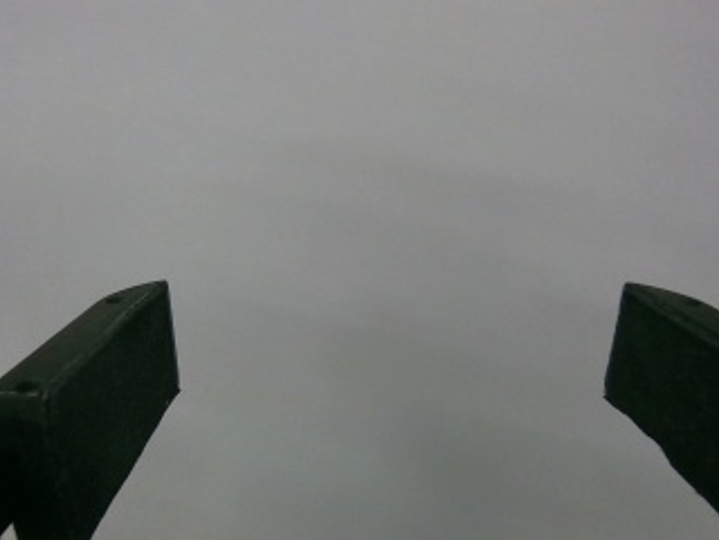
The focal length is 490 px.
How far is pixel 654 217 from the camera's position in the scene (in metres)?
0.182

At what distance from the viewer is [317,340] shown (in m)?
0.151

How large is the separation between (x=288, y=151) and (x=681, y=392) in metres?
0.151

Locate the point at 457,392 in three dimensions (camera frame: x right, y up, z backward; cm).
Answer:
(2.9, -3.6, -14.5)

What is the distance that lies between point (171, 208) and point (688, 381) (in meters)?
0.157

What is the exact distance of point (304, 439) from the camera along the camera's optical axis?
13.5 cm

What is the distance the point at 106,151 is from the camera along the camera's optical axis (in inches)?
7.29

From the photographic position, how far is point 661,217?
0.182m

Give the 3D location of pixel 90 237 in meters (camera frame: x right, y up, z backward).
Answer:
(-0.092, 0.011, -0.165)

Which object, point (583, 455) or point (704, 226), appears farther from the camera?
point (704, 226)

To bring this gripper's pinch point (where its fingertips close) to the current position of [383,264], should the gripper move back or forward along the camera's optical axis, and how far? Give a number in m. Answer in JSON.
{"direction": "forward", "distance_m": 0.053}

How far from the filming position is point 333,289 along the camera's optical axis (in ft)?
0.524

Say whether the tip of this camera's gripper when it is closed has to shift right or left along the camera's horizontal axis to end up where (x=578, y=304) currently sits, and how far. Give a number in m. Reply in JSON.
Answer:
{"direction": "right", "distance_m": 0.066}

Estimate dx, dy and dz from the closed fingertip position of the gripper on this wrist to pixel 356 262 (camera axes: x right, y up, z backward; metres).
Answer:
(-0.007, 0.009, -0.053)

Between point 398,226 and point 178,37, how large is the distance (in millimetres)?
142

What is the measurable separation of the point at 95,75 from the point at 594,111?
215mm

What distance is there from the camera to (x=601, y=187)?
188 millimetres

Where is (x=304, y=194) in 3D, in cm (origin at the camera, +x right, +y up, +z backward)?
(-2.0, 2.8, -17.9)

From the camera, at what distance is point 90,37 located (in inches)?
8.64

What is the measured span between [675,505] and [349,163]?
148 mm

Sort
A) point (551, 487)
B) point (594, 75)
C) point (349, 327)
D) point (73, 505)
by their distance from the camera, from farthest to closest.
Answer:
point (594, 75) → point (349, 327) → point (551, 487) → point (73, 505)

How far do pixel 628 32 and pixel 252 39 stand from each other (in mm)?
181

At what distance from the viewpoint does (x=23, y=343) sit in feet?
0.476

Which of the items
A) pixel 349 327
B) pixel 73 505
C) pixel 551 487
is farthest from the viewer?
pixel 349 327

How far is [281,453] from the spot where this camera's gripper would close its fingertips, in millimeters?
56

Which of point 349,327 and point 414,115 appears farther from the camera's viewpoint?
point 414,115

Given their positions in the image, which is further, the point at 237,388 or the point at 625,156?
the point at 625,156
